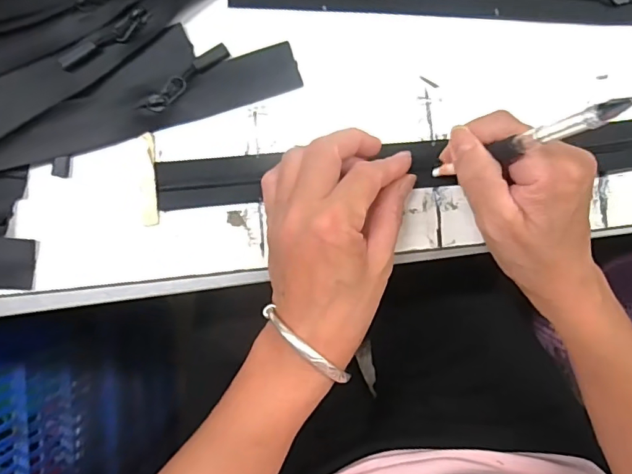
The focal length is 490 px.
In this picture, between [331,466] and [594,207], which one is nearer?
[594,207]

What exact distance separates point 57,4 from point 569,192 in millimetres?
320

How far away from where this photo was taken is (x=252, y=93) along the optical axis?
1.057 ft

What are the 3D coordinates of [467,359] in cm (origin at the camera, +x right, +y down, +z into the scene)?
(13.8, 11.0, 43.5)

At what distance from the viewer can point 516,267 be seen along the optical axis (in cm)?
26.6

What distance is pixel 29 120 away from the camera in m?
0.319

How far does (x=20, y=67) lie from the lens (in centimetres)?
31.4

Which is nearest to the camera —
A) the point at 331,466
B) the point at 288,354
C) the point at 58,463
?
the point at 288,354

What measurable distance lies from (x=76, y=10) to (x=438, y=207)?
25.7cm

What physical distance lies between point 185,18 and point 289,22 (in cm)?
6.6

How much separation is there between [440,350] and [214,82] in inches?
12.22

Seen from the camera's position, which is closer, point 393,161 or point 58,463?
point 393,161

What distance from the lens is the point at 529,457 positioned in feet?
1.258

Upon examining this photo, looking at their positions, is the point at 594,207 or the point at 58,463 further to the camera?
the point at 58,463

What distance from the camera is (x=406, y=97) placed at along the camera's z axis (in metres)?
0.317

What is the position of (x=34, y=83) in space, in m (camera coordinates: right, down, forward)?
(-0.166, -0.093, 0.315)

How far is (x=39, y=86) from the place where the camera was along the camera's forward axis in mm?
316

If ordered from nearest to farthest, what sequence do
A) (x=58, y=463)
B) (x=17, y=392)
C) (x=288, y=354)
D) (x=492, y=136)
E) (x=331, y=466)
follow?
(x=492, y=136), (x=288, y=354), (x=331, y=466), (x=17, y=392), (x=58, y=463)

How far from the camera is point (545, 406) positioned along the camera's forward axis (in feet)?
1.332

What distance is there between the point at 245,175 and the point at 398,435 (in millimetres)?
251

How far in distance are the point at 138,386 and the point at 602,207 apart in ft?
2.597

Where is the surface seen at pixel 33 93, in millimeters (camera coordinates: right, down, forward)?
(-167, -87, 316)

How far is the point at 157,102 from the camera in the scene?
1.040 feet
